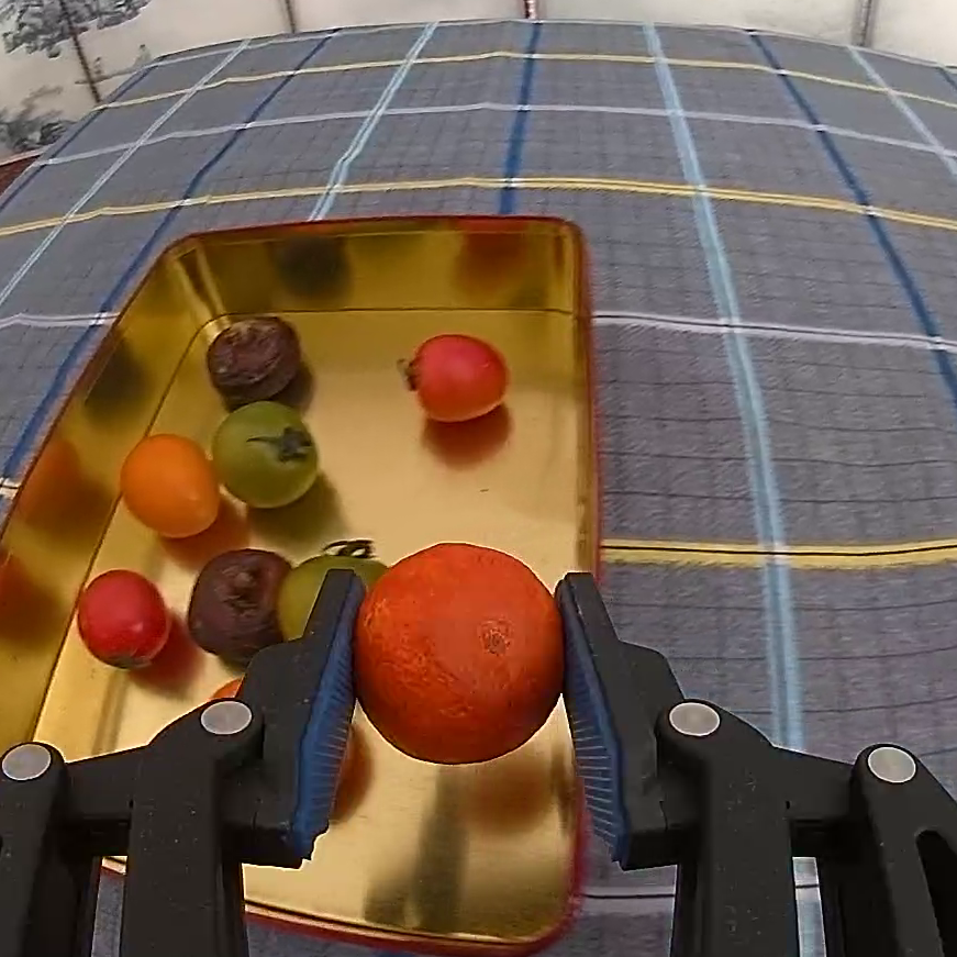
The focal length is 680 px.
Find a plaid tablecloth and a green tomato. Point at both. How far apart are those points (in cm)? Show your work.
Plaid tablecloth: at (946, 462), depth ≈ 21.1 cm
Green tomato: at (265, 453), depth ≈ 20.8 cm
Gap across the image ≈ 25.0 cm
Depth gap = 21.1 − 20.8 = 0.3 cm
Distance = √(gap across the image² + depth gap²) = √(25.0² + 0.3²) = 25.0 cm
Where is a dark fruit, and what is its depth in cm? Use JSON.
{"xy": [256, 360], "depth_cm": 25.2}
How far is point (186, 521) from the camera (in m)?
0.211
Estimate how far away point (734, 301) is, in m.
0.278
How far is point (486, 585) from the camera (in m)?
0.101
